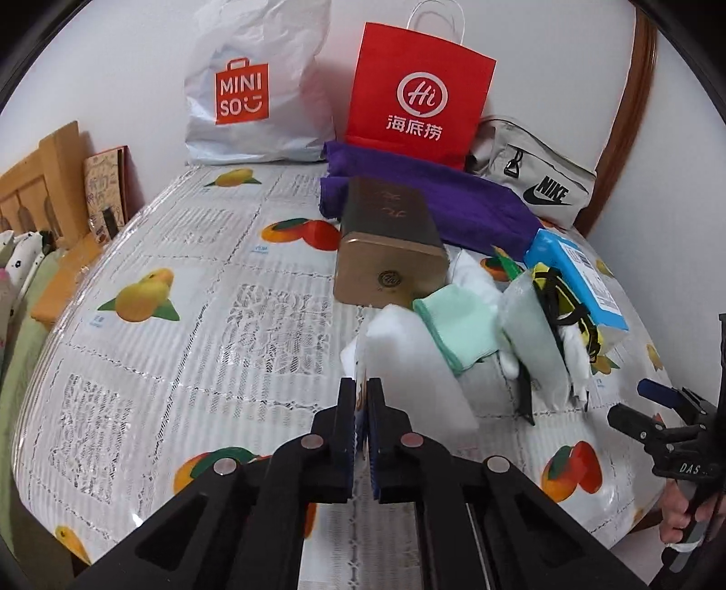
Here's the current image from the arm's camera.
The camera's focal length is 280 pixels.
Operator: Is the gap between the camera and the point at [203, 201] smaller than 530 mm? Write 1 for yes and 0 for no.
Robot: 1
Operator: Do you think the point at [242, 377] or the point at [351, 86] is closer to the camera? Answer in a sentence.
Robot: The point at [242, 377] is in front.
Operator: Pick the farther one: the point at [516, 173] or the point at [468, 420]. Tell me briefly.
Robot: Looks like the point at [516, 173].
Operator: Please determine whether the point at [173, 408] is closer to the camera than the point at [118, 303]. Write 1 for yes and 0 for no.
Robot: 1
